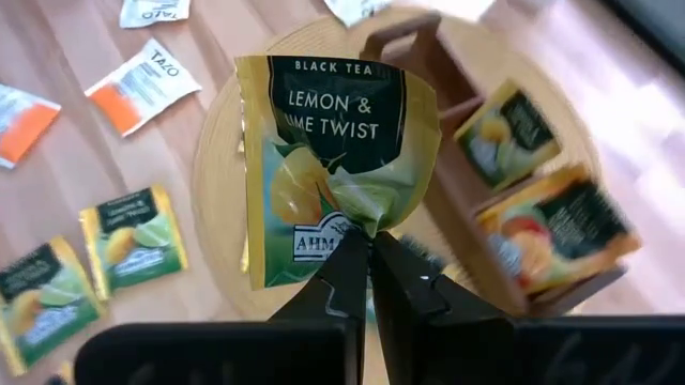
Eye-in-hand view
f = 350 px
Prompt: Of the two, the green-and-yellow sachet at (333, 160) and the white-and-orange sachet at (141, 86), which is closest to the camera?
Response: Comparing the green-and-yellow sachet at (333, 160) with the white-and-orange sachet at (141, 86), the nearer to the camera is the green-and-yellow sachet.

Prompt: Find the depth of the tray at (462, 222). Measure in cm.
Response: The z-distance from the camera to the tray at (462, 222) is 25.6 centimetres.

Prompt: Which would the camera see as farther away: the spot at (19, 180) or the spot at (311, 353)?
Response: Of the spot at (19, 180) and the spot at (311, 353), the more distant from the viewpoint is the spot at (19, 180).

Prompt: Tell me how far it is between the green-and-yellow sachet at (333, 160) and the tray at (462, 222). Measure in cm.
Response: A straight line from the green-and-yellow sachet at (333, 160) to the tray at (462, 222) would be 18.3 centimetres long.

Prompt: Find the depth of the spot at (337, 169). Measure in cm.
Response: Measured from the camera, the spot at (337, 169) is 10.2 centimetres away.

